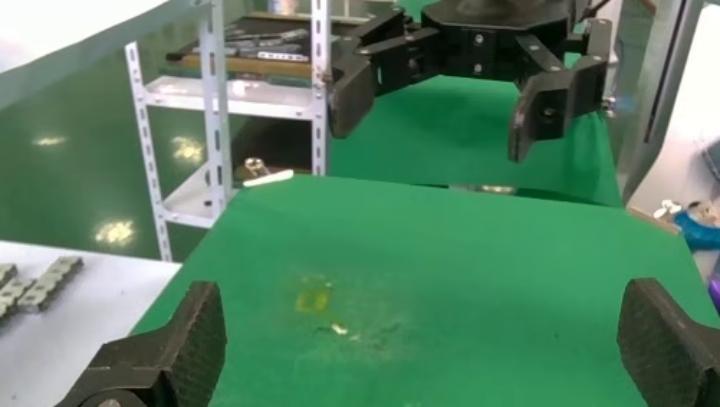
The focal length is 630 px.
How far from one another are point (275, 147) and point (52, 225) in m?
0.916

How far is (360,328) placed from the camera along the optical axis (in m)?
0.615

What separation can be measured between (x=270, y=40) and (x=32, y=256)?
1005 mm

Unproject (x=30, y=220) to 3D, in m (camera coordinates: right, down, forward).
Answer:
(-1.169, 0.064, 2.247)

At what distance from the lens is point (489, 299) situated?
2.182ft

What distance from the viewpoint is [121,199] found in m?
2.391

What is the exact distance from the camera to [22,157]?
2672 millimetres

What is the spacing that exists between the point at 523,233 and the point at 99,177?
2146 mm

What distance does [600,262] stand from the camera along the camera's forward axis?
73.8 centimetres

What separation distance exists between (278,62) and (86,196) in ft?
3.957

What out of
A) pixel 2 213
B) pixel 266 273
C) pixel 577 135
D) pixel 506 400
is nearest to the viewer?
pixel 506 400

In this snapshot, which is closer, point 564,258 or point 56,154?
point 564,258

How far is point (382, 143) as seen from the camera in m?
1.391

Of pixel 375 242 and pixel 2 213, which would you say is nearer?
pixel 375 242

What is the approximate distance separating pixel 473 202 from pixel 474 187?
0.561 meters

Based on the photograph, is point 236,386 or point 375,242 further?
point 375,242

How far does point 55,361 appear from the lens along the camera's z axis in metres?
0.716

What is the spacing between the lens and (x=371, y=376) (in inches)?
22.03

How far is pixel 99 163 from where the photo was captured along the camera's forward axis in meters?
2.650

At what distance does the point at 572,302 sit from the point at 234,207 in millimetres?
431

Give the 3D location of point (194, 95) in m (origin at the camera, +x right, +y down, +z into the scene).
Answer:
(-0.393, -0.254, 1.526)

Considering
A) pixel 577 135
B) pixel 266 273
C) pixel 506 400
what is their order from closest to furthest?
1. pixel 506 400
2. pixel 266 273
3. pixel 577 135

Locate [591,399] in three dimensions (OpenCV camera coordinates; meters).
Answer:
(0.209, 0.176, 0.544)
